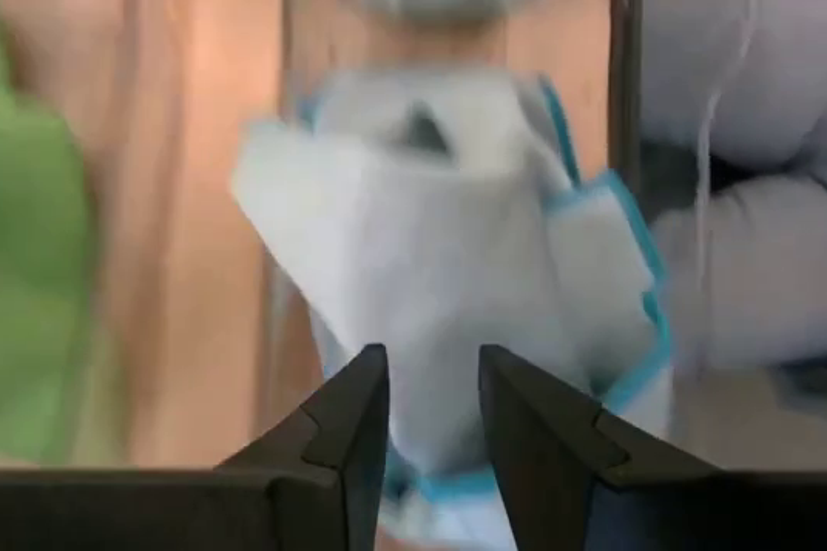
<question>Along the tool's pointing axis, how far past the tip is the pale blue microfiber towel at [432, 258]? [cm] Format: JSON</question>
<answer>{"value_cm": 2.9}</answer>
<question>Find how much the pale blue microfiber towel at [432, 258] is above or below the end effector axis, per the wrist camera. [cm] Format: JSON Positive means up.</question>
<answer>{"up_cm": 1.5}</answer>
